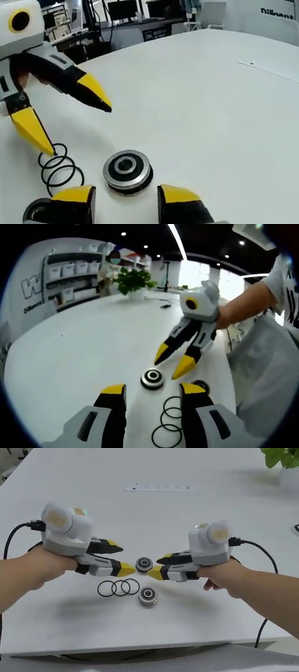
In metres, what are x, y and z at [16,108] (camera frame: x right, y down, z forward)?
(-0.109, -0.002, 0.105)

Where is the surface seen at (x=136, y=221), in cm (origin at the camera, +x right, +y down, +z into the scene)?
(-0.6, 8.5, 10.8)

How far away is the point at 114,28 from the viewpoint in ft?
7.069

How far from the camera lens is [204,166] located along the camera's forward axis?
0.479ft

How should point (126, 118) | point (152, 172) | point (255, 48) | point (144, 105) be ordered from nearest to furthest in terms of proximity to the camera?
point (152, 172) → point (126, 118) → point (144, 105) → point (255, 48)

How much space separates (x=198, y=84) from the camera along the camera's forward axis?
0.947 feet

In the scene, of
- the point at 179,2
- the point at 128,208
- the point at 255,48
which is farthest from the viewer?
the point at 179,2

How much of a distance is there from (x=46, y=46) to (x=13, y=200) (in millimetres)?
193

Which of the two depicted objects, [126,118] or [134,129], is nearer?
[134,129]

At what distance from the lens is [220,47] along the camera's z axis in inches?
19.98

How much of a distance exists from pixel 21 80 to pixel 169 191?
217 mm

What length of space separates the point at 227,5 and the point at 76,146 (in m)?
2.369

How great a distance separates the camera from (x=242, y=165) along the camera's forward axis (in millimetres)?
137

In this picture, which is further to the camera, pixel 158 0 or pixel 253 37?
pixel 158 0

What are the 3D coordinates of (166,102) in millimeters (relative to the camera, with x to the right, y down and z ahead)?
(26, -14, 249)

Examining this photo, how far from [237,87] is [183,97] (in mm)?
106

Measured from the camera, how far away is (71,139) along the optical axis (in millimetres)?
200

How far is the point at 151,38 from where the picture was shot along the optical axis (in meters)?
2.035

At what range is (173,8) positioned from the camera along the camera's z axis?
2144 mm

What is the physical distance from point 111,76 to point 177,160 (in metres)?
0.284

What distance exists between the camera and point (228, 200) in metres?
0.112

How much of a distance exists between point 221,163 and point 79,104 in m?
0.250

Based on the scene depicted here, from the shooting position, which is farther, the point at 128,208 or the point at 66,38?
the point at 66,38
